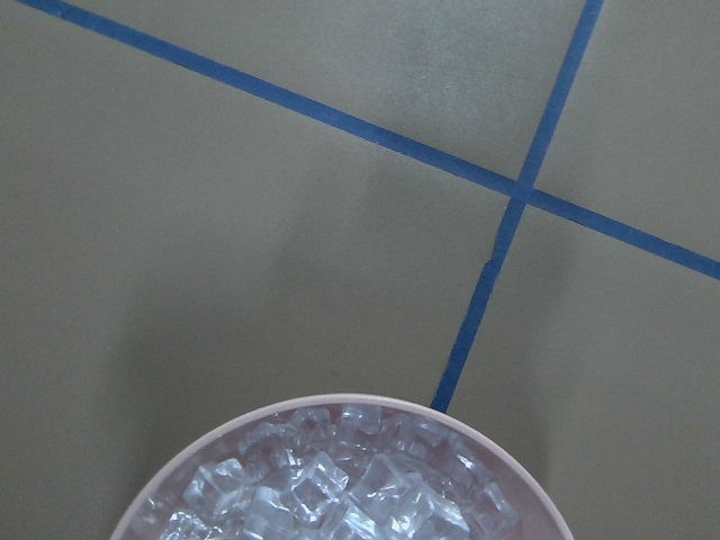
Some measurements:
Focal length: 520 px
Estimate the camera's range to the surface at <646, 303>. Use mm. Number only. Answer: 308
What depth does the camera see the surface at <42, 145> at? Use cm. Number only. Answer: 30.0
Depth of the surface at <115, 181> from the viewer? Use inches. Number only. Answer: 11.8
